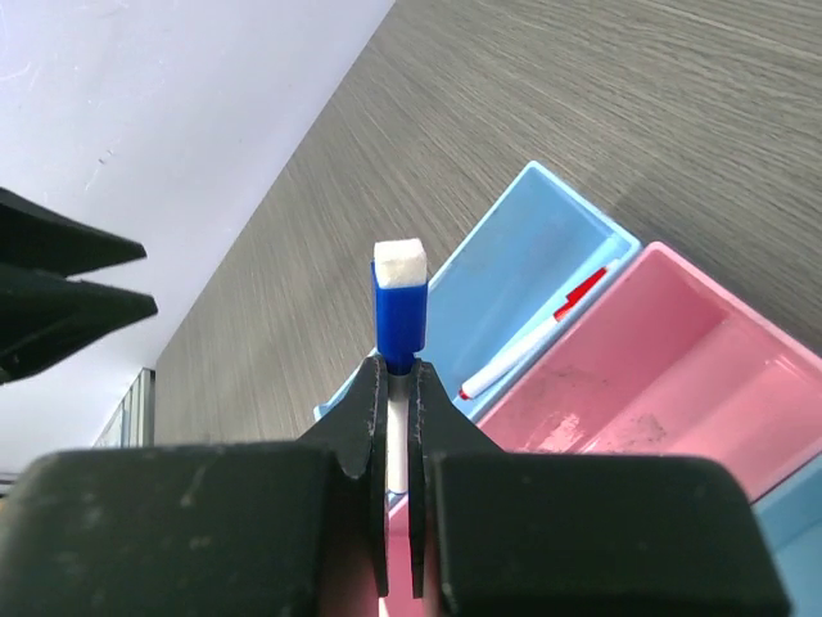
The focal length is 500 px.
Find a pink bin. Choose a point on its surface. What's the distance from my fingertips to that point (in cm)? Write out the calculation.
Where the fingertips would meet: at (403, 368), depth ≈ 14.9 cm
Pink bin: at (672, 366), depth ≈ 21.3 cm
Forward = object depth − fingertip depth = 21.3 − 14.9 = 6.4 cm
Right of the fingertips ≈ 11.4 cm
Down from the fingertips ≈ 0.7 cm
Total distance = √(forward² + right² + down²) = √(6.4² + 11.4² + 0.7²) = 13.1 cm
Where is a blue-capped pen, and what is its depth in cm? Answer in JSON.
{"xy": [401, 264], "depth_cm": 11.5}
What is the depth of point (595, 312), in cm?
18.0
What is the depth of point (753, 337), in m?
0.194
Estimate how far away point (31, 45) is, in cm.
47.8
